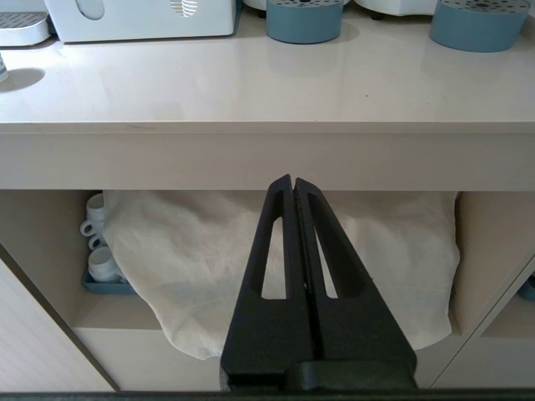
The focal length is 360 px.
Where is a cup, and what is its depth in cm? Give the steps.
Pixel: (106, 273)
Opposite edges: (93, 250), (110, 282)
Size in the image = √((110 - 93)² + (282 - 250)²) = 36 px
Physical size ≈ 7.7 cm
Depth = focal length × physical size / size in the image = 360 × 7.7 / 36 = 77.0 cm
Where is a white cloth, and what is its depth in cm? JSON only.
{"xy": [178, 231], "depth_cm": 70.9}
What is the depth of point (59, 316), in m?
0.710
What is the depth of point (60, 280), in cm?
71.1
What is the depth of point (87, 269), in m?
0.799
